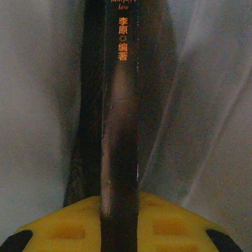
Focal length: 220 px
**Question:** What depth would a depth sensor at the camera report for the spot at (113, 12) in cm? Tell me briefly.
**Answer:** 6.6cm.

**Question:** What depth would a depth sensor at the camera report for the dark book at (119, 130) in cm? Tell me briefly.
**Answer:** 6.2cm.

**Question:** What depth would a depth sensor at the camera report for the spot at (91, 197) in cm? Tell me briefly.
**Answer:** 8.5cm.

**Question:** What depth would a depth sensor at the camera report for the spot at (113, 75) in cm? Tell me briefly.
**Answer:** 6.4cm.

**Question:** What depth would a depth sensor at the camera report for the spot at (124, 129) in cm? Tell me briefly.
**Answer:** 6.3cm.

